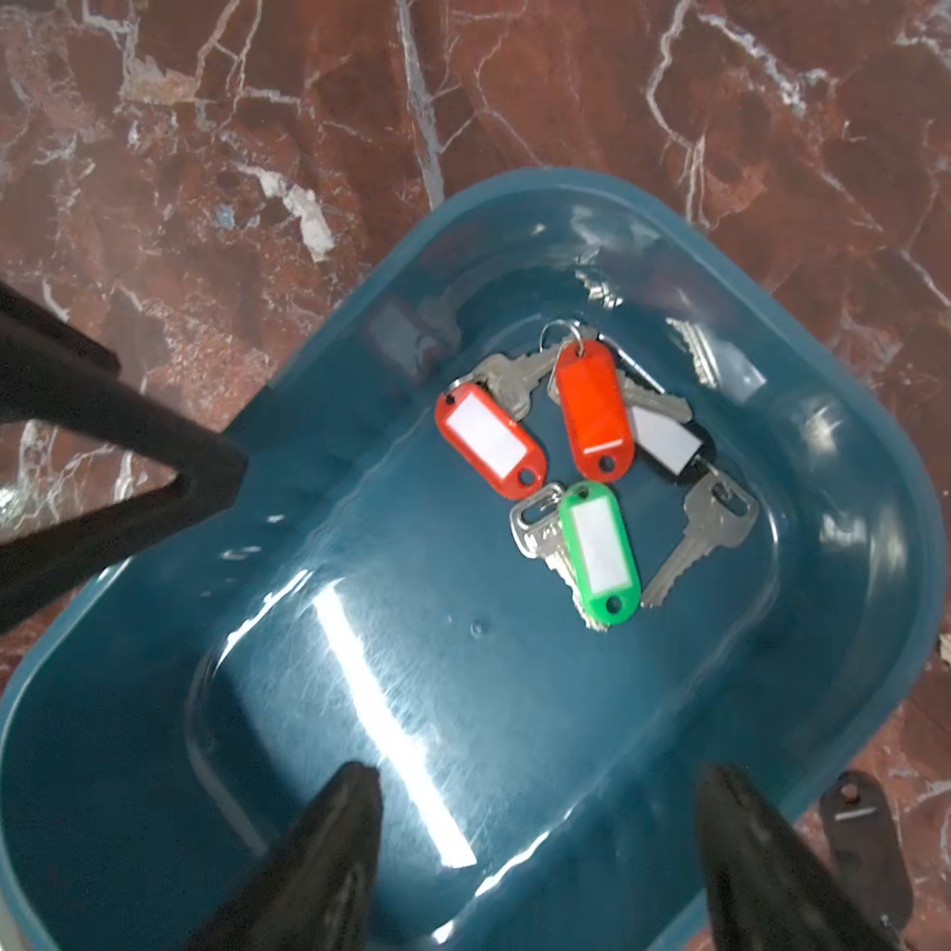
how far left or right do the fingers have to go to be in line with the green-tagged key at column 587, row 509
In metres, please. right by 0.017 metres
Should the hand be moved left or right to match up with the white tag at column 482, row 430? left
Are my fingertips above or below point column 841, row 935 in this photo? above
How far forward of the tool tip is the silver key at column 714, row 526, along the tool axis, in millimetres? 102 millimetres
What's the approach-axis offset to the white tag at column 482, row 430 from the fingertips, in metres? 0.122 metres
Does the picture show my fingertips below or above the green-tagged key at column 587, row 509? below
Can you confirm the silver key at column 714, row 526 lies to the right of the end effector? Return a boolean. true
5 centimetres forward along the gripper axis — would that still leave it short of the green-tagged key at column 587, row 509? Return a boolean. true
